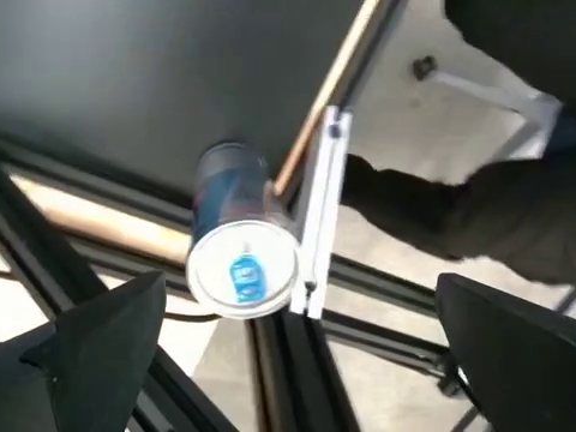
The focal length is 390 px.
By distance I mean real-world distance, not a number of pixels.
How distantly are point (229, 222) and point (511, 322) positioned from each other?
0.379 ft

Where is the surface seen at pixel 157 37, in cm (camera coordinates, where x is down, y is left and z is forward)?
(-11.5, 8.4, 24.6)

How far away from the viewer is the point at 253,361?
204 mm

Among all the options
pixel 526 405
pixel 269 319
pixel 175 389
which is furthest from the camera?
pixel 269 319

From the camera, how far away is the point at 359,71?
28.1cm

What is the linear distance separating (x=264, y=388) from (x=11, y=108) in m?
0.238

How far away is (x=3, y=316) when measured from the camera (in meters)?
0.301

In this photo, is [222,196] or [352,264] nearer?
[222,196]

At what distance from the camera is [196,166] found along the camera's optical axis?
0.945ft

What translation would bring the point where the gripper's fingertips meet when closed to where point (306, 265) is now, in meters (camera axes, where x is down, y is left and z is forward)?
(0.011, -0.007, 0.130)

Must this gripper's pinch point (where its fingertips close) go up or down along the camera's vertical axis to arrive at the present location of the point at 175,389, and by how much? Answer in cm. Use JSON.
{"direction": "down", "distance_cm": 4.5}

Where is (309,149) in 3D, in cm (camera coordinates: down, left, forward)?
(-4.9, -1.5, 29.1)

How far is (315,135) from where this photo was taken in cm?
28.9

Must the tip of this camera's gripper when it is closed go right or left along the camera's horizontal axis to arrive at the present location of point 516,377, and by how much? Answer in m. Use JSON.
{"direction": "right", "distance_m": 0.041}

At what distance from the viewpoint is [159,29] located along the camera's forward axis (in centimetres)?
24.4

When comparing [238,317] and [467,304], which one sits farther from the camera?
[238,317]

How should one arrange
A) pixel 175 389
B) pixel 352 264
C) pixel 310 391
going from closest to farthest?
pixel 175 389 < pixel 310 391 < pixel 352 264

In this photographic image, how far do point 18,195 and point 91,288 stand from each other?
0.077 metres

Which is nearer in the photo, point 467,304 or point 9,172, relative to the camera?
point 467,304

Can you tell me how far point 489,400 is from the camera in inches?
3.36

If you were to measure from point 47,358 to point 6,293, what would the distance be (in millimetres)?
298

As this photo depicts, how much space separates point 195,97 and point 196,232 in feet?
0.408

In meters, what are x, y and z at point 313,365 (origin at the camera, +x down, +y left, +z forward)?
(0.074, -0.012, 0.192)

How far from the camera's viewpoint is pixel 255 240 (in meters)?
0.172

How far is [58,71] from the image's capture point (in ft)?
0.794

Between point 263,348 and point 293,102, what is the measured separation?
0.173 meters

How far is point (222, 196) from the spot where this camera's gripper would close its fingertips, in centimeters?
9.7
